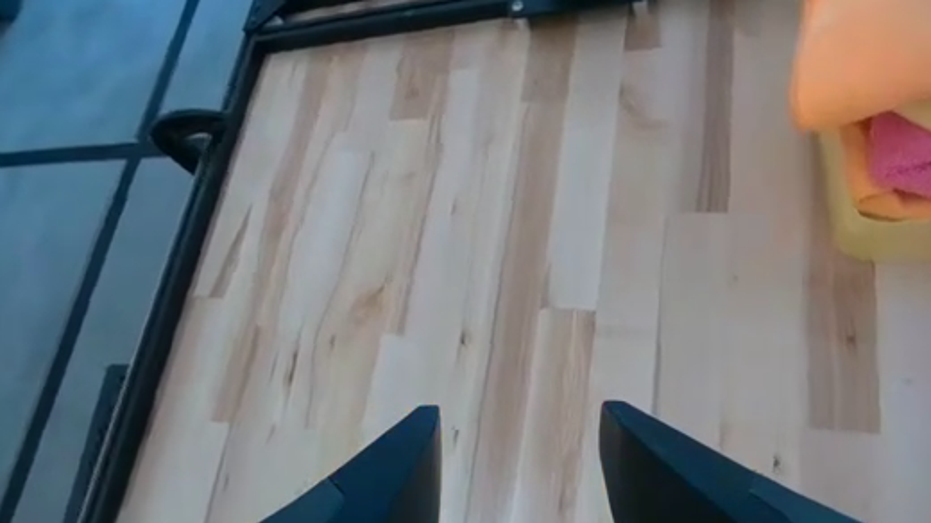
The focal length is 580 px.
Moving the orange fabric at pixel (890, 52) away from the photo's centre by pulling: which side is the puller on, right or left?
right
To slide the orange fabric at pixel (890, 52) to the horizontal centre of the photo, which way should it move, left or right?
left
If this photo were printed as a transparency, would the cloth at pixel (917, 167) appear on the right or left when viewed face-down?
left
If the cloth at pixel (917, 167) were dragged vertically to the bottom of the photo, would the bottom-right quarter contain it?
yes
